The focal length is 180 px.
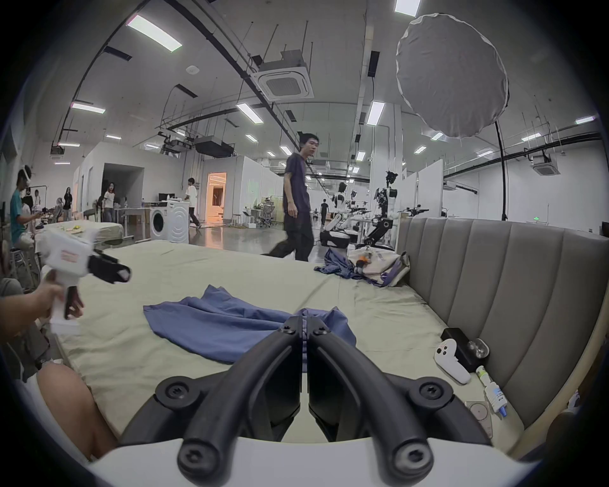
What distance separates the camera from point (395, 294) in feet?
2.281

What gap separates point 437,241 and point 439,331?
0.339 metres

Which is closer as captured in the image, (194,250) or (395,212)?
(194,250)

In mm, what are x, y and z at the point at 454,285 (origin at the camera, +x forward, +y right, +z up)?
(439, 482, -135)

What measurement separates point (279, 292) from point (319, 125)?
7695mm

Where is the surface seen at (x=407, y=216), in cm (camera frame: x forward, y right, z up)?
(100.5, 64.5, 17.4)

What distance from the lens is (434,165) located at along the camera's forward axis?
2143mm

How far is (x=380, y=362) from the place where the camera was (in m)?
0.323

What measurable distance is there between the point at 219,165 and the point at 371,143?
6326mm

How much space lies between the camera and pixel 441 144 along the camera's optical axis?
525.3 centimetres

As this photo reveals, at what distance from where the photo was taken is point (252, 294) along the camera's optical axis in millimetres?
625

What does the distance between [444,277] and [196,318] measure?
2.620 feet

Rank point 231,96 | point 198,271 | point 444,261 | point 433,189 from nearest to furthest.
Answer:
point 444,261 < point 198,271 < point 433,189 < point 231,96

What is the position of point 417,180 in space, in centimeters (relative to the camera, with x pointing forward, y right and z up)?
(285.4, 213.2, 120.5)

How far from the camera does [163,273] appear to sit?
25.76 inches

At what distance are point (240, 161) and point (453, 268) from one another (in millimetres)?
7797

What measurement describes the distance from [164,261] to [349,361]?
1.105m

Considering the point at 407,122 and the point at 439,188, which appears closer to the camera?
the point at 439,188

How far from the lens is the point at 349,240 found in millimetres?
4159

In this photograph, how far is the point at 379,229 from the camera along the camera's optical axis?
2.529m

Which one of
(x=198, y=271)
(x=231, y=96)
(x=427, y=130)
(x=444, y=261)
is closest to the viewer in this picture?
(x=444, y=261)

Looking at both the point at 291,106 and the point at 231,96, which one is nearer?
the point at 231,96

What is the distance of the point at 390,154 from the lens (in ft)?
17.424
